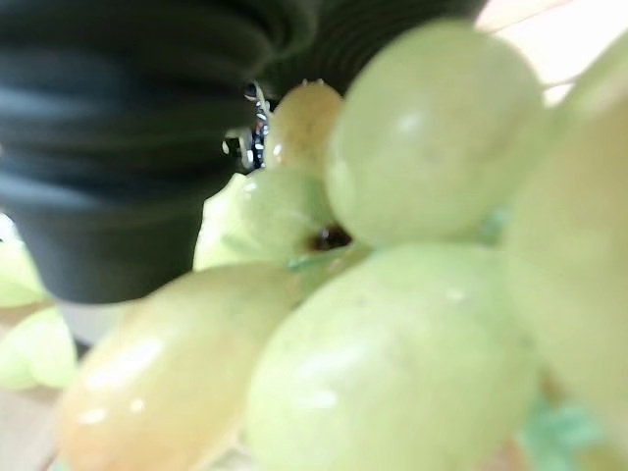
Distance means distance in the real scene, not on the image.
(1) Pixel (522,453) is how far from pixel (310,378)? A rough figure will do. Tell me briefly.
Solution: They're about 2 in apart.
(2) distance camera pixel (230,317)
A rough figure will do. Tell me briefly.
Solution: The camera is 3 in from pixel (230,317).
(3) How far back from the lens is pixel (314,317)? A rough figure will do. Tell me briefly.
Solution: Roughly 3 in from the viewpoint.
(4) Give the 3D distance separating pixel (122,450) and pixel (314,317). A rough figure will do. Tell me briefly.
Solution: About 2 in, straight-line.
